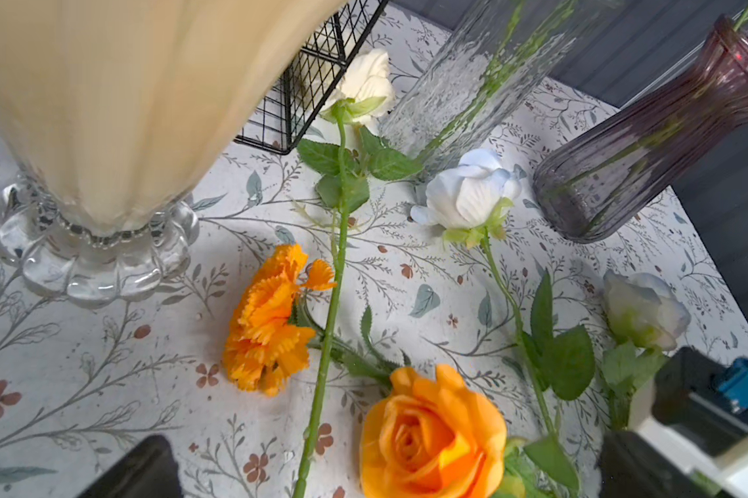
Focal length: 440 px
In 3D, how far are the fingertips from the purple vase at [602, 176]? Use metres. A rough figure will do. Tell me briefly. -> I estimate 0.41 metres.
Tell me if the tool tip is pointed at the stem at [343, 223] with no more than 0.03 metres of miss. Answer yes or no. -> no
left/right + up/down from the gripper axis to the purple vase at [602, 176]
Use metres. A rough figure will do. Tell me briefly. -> Go 0.22 metres to the right and 0.09 metres down.
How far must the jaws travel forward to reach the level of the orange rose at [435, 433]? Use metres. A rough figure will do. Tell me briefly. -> Close to 0.07 metres.
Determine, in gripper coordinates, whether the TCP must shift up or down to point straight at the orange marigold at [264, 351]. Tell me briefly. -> Move down.
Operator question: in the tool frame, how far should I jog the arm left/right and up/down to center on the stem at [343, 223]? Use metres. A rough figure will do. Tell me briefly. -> Shift 0.03 metres to the left and 0.06 metres down.
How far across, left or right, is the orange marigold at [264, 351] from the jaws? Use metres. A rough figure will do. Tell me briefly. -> Just about 0.06 metres to the left.
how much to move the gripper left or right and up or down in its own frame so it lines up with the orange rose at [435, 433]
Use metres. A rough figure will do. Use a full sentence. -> It's 0.02 metres to the right and 0.09 metres down in the gripper's frame.
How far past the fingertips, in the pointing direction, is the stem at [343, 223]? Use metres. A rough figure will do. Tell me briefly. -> Estimated 0.20 metres.
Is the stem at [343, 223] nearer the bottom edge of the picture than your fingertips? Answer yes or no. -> No.
